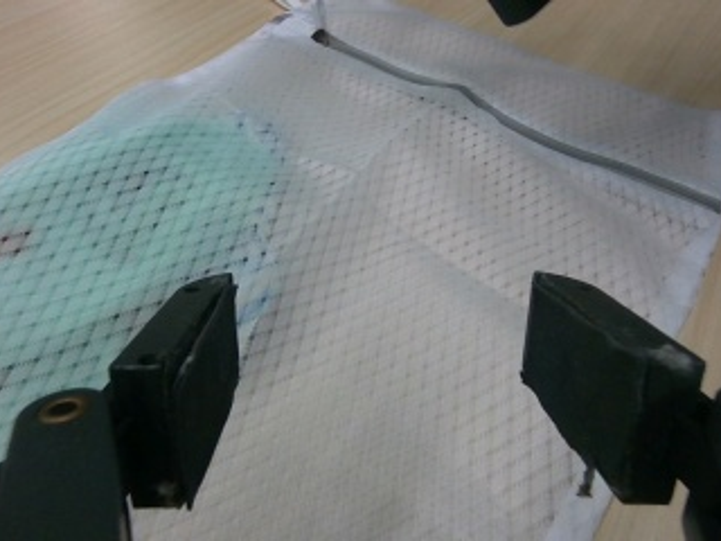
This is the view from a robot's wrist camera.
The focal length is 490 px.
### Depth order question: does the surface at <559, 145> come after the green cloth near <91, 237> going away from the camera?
Yes

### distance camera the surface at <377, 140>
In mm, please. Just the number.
269

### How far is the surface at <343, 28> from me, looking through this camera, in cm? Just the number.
34.5

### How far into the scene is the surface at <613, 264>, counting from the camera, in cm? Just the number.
22.7

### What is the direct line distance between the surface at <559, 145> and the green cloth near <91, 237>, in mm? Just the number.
245

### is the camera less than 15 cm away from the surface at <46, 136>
No

